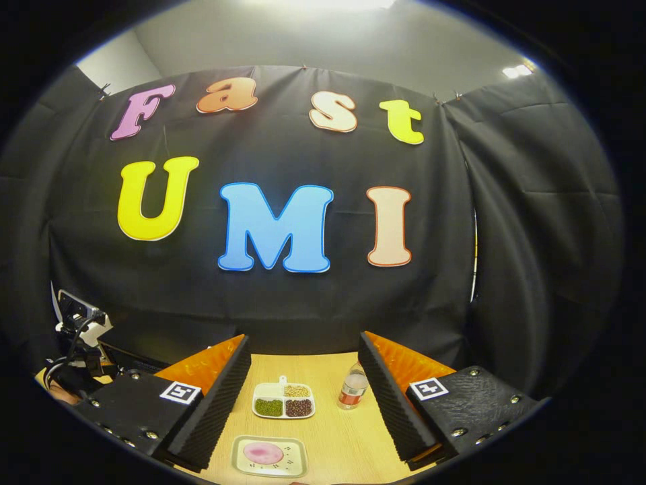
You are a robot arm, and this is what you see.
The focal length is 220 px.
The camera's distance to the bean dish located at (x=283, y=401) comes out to forty-one centimetres.
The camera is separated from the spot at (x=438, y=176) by eighty-seven centimetres.
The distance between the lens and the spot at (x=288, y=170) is sixty-nine centimetres.
